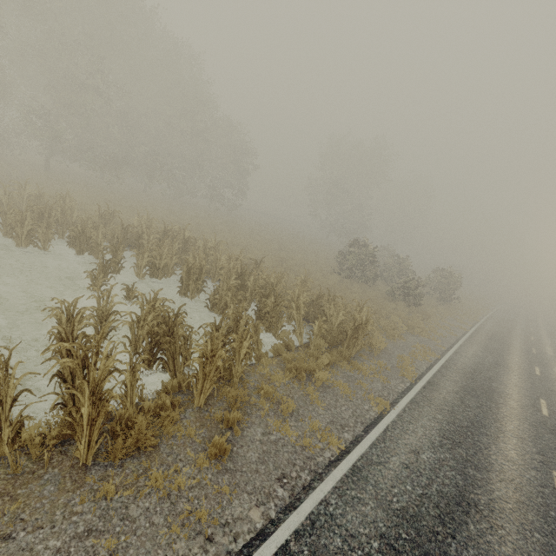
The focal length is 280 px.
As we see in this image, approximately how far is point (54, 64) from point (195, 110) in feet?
38.5

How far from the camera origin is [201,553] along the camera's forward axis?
368cm

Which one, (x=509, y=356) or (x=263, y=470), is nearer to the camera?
(x=263, y=470)

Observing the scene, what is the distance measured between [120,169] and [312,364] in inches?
1155

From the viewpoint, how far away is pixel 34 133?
67.9 feet

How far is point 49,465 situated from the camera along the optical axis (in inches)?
161

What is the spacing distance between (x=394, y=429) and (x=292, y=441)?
2916mm

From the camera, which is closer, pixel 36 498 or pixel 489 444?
pixel 36 498

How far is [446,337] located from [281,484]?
15651 millimetres

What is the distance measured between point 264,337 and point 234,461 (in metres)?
5.77

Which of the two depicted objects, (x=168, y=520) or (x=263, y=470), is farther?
(x=263, y=470)

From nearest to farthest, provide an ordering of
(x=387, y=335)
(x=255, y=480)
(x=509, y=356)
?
1. (x=255, y=480)
2. (x=387, y=335)
3. (x=509, y=356)

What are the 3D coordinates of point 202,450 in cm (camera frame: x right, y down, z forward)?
(-137, 315, 507)

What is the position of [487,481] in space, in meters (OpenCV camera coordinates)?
(4.68, 4.55, 6.20)

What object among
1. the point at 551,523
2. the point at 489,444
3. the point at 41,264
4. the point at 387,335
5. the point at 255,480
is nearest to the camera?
the point at 255,480

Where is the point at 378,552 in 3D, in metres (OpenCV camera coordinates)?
(1.51, 4.12, 4.18)

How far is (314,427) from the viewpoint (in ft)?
20.9

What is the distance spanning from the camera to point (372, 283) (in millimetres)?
23188
